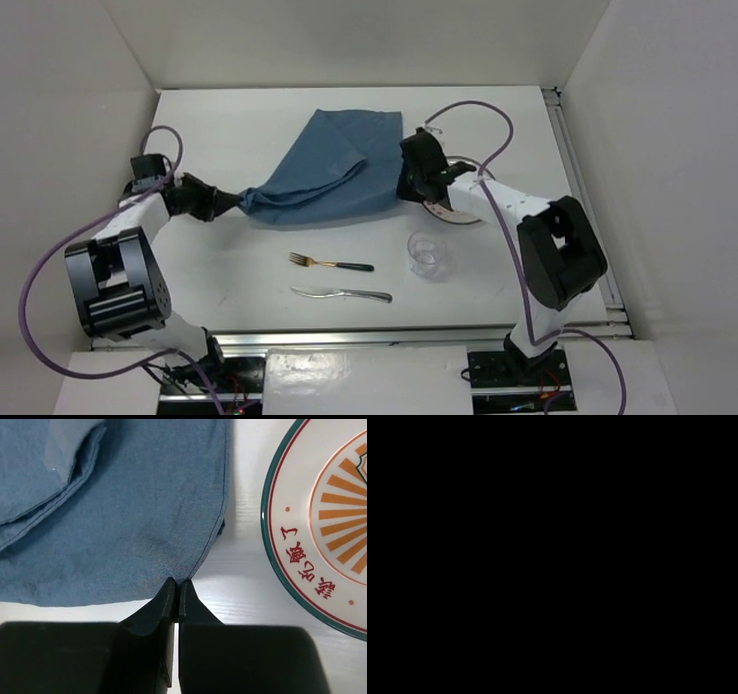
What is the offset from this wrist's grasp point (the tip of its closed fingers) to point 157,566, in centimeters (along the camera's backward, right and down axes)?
(-4.2, -2.1, -1.0)

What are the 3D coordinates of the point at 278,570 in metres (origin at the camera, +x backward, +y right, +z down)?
(-0.181, 0.073, 0.013)

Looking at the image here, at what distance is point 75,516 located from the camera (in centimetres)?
23.7

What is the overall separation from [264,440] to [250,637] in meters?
0.187

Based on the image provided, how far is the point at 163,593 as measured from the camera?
0.367ft

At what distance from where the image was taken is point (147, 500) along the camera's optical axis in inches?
8.26

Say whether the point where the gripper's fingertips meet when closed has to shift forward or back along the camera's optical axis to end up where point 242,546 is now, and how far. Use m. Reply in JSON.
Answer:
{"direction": "forward", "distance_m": 0.053}

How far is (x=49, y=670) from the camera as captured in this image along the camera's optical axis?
2.9 cm

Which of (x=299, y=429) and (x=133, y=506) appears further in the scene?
(x=133, y=506)

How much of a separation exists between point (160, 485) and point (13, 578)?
222 millimetres

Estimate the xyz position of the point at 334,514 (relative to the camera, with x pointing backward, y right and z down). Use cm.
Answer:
(-17.3, 11.4, -3.1)

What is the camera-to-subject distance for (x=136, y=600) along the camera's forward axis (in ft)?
0.732

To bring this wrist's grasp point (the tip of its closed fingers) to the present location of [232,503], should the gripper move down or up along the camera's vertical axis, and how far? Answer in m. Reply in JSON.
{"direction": "up", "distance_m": 0.064}

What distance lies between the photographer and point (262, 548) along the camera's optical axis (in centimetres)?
19.7

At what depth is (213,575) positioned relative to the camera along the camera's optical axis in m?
0.216

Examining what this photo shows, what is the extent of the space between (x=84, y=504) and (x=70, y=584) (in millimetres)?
87

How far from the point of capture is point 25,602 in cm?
27.5

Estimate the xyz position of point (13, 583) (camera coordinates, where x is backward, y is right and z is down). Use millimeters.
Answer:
(-274, -215, 35)

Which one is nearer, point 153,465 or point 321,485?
point 321,485

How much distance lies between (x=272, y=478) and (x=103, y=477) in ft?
0.515

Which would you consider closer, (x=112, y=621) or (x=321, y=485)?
(x=321, y=485)

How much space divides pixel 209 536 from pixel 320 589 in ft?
0.327

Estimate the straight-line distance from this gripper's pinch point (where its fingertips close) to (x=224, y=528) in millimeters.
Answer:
79

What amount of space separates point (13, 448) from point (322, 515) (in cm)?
32.0

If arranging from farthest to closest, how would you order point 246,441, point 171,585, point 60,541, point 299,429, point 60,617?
point 60,617 → point 60,541 → point 246,441 → point 299,429 → point 171,585

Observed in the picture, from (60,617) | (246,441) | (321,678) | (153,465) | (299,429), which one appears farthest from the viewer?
(60,617)

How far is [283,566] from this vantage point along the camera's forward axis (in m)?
0.181
